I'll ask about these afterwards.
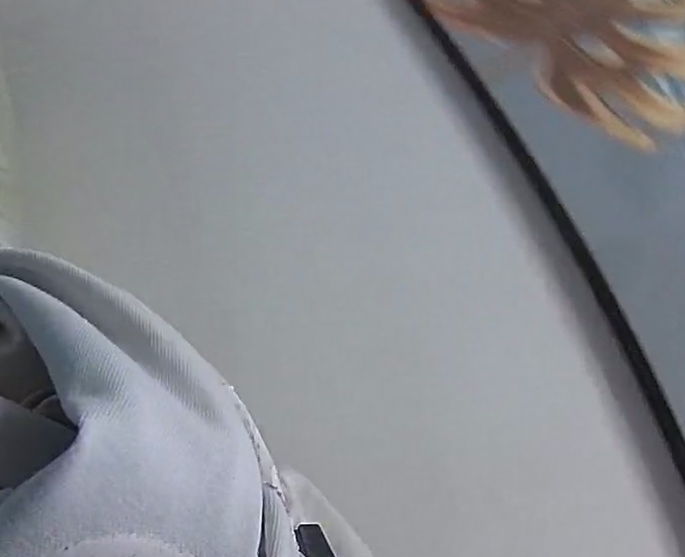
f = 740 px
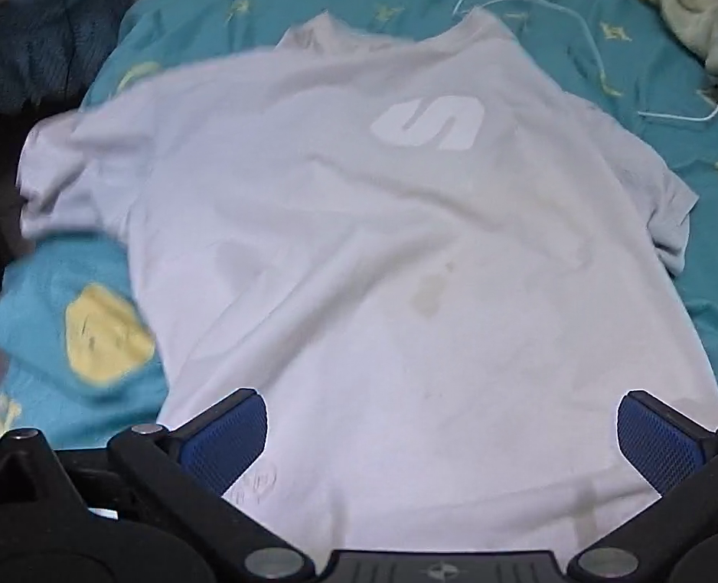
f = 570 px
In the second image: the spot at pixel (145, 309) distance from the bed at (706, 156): 0.554 m
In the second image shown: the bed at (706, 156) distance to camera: 0.516 m
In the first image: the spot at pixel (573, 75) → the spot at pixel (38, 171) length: 0.744 m
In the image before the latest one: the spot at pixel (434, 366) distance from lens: 0.742 m
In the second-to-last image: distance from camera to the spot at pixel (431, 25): 1.035 m
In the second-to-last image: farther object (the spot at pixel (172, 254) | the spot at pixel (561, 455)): The spot at pixel (172, 254)
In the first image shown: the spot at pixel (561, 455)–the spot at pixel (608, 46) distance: 0.612 m
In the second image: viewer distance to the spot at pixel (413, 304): 0.334 m
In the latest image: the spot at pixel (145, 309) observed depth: 0.323 m
